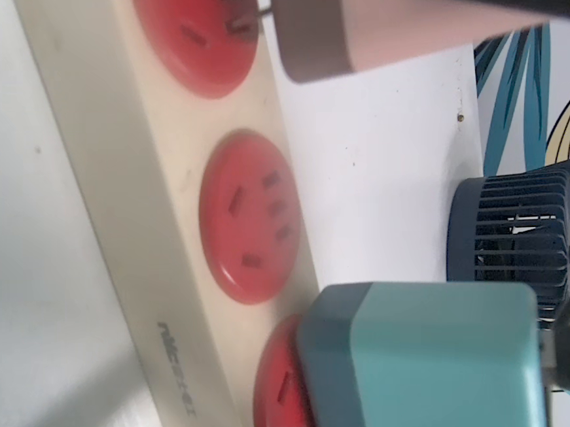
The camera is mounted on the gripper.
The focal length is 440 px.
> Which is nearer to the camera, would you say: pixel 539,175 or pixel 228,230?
Pixel 228,230
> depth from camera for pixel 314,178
Around 189 millimeters
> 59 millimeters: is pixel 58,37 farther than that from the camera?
Yep
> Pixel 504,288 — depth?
Around 105 millimeters
